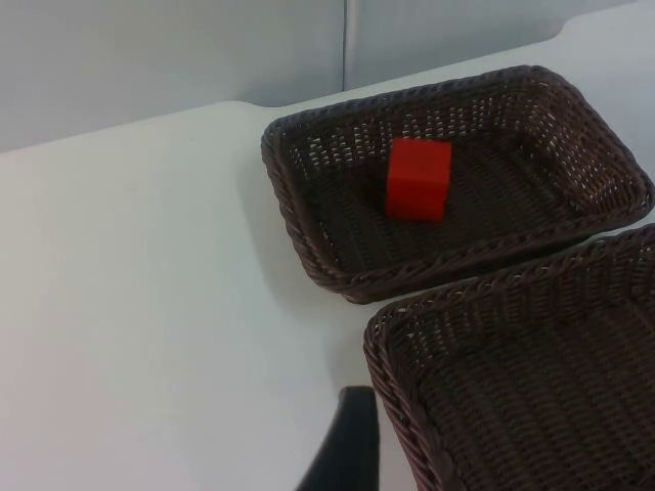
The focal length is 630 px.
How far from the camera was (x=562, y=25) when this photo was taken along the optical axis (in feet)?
2.529

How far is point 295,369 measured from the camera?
1.592 feet

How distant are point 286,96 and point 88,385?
0.375 metres

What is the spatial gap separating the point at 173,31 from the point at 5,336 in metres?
0.306

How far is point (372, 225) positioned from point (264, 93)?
0.227m

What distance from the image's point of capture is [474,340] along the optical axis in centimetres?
47.9

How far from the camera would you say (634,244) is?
1.575 feet

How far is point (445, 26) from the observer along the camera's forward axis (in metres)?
0.706

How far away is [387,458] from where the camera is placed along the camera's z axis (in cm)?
44.4

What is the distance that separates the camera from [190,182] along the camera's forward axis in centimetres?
59.9

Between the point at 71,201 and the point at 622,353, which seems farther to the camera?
the point at 71,201

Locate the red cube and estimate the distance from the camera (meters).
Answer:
(418, 179), 0.508 meters

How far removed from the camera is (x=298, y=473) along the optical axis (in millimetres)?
439

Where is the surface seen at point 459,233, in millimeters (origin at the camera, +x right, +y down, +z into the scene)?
(110, -20, 543)

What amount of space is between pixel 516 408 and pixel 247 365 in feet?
0.665

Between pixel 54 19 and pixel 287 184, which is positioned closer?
pixel 287 184

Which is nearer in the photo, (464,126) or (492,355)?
(492,355)

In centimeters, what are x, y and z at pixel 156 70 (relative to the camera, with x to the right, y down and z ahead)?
(-17.0, -18.0, 61.1)
